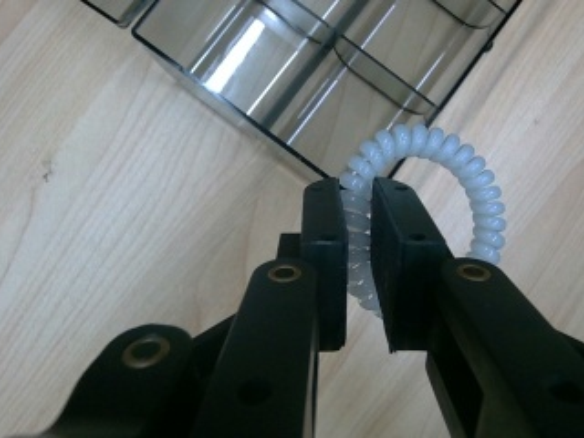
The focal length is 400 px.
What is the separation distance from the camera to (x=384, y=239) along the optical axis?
95 millimetres

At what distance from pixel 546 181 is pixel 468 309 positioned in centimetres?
18.1

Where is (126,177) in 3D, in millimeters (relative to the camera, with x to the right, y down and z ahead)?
(-84, -21, 212)

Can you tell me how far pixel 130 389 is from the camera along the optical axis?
2.13 inches

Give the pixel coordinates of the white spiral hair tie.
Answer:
[438,181]

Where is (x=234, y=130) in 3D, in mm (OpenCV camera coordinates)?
(-29, -46, 211)

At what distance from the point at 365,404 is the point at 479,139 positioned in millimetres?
153

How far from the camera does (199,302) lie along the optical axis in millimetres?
209

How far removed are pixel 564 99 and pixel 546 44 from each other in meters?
0.03

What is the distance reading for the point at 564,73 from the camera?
0.671 ft

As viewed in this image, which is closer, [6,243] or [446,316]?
[446,316]

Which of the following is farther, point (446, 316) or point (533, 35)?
point (533, 35)

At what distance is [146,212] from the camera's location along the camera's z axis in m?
0.21

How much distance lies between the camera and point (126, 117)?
213 millimetres

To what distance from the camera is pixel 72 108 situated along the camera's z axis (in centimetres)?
21.4

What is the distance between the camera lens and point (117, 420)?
0.162 ft

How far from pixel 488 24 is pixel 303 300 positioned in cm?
20.4
